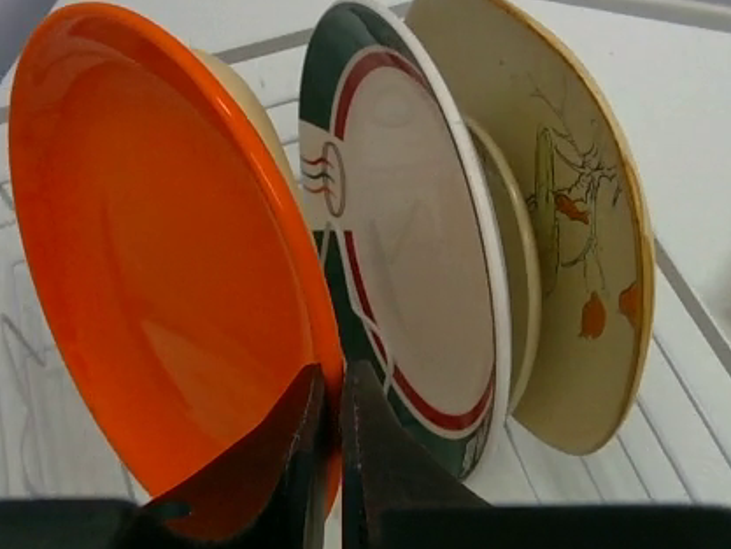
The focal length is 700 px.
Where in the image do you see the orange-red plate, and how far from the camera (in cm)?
(167, 253), 20.5 cm

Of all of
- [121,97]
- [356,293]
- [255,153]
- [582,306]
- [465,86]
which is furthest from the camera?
[356,293]

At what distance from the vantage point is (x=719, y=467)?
35.1 centimetres

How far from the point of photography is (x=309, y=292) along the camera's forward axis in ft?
0.438

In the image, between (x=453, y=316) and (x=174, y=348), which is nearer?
(x=174, y=348)

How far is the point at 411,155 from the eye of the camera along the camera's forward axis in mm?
266

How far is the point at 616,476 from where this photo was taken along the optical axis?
0.349 meters

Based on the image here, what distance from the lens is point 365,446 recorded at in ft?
0.310

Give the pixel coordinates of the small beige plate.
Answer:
[516, 281]

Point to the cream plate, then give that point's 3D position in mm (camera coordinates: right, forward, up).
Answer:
(570,218), at (76, 259, 21)

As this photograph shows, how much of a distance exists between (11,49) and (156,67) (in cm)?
44.5

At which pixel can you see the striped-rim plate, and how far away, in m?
[412, 235], 0.279 m

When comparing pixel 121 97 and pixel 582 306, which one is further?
pixel 582 306

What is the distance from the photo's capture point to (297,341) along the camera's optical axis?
0.585ft

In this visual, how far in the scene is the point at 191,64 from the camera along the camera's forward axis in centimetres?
13.8

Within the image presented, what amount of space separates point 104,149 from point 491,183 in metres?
0.137

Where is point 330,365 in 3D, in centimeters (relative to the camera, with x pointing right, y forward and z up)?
(-0.7, 13.8, -1.8)

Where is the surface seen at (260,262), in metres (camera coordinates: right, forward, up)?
(-0.028, 0.182, 0.003)

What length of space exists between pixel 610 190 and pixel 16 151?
0.612 feet

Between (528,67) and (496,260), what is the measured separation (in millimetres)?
85

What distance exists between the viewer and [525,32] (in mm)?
224
